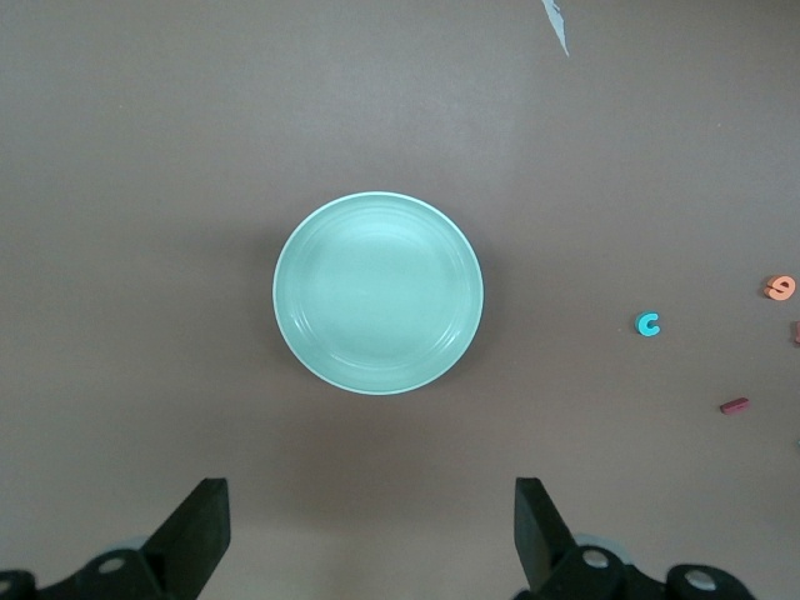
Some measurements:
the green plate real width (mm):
197
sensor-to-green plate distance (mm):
472
